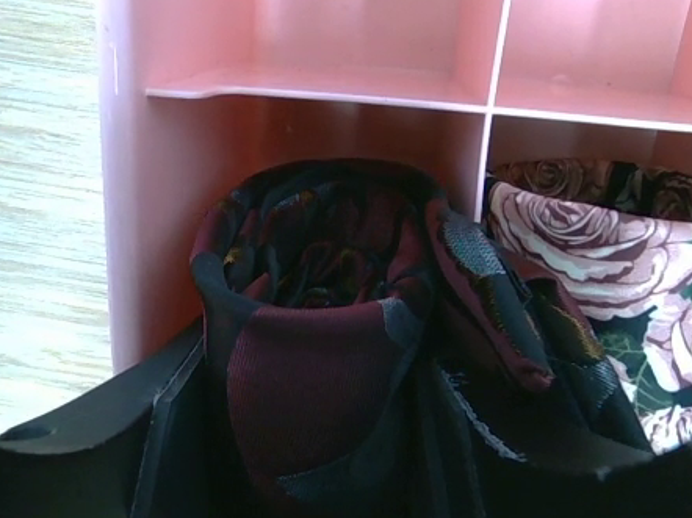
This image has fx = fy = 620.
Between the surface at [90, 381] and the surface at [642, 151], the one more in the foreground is the surface at [642, 151].
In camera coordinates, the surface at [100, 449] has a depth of 6 cm.
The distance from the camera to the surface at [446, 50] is 17 cm.
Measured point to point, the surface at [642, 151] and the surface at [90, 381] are 19 cm apart.
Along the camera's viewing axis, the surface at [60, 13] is 17 cm out.
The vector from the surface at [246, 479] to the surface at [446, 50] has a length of 12 cm.
